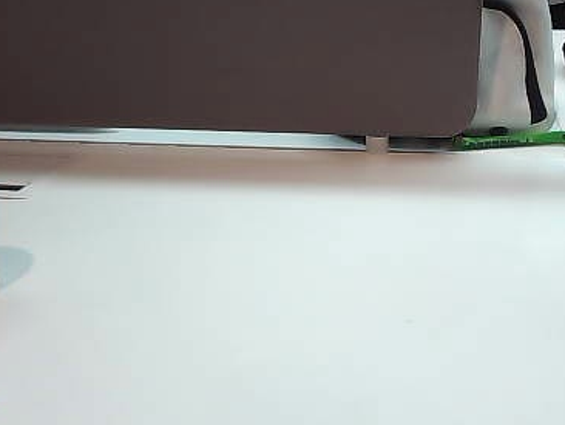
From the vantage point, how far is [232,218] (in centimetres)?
59.5

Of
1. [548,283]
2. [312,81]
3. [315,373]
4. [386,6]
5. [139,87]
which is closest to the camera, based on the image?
[315,373]

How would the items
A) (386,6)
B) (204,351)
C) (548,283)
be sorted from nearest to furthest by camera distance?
1. (204,351)
2. (548,283)
3. (386,6)

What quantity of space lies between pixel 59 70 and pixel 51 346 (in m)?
0.401

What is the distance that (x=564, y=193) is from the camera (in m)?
0.599

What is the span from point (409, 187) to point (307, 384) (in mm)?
287

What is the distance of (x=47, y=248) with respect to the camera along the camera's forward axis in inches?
22.38

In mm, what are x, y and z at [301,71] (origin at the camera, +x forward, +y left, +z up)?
(701, -19, 141)

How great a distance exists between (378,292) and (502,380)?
11.4 cm

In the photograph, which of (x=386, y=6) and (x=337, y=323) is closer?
(x=337, y=323)

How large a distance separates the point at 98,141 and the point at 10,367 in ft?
1.337

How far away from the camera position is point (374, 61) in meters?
0.679

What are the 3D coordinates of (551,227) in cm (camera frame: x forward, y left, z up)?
(54.2, -21.4, -1.3)

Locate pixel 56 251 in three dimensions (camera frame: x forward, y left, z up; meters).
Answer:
(0.562, 0.171, -0.029)

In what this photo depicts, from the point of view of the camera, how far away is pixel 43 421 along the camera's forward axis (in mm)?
385

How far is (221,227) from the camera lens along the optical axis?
1.905ft

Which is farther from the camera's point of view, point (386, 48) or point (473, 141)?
point (473, 141)

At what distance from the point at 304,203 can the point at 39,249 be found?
0.698 feet

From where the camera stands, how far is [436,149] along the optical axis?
721 mm

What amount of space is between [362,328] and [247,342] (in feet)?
0.230

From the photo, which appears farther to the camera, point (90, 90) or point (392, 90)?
point (90, 90)

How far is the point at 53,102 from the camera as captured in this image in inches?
30.70

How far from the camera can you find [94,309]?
481 mm
